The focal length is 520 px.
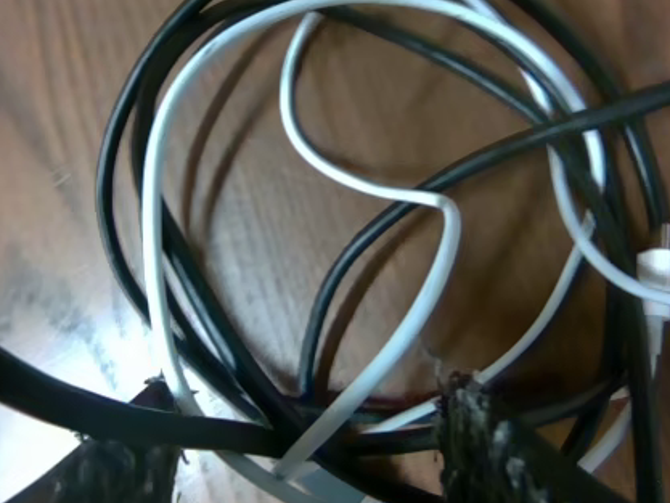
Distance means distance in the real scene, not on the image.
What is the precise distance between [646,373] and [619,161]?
0.058 metres

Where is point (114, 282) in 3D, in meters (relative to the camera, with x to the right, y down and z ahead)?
(-0.077, 0.011, 0.177)

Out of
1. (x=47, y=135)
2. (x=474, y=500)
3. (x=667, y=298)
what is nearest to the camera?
(x=474, y=500)

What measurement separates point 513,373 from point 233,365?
8.0 cm

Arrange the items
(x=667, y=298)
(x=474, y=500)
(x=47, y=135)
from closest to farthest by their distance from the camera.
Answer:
(x=474, y=500), (x=667, y=298), (x=47, y=135)

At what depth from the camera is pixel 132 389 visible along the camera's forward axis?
175 mm

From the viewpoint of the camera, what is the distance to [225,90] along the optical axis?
0.566 feet

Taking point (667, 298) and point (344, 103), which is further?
point (344, 103)

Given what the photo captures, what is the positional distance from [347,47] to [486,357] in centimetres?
10.4

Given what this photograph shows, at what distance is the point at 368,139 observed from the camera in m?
0.164

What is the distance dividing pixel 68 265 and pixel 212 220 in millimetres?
58

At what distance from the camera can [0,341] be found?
185 mm

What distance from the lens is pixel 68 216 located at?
0.594 feet

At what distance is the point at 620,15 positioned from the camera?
15.3 cm

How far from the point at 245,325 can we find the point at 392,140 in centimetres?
7.5

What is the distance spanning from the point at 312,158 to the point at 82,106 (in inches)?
3.51

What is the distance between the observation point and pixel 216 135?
172 mm

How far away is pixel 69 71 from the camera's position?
0.183 meters

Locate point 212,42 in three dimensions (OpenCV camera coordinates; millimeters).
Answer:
(-39, -67, 162)

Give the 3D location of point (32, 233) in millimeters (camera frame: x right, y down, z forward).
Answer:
(-111, -7, 183)

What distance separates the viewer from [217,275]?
0.171m

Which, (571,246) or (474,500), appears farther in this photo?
(571,246)

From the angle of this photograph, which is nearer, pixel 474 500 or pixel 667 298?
pixel 474 500
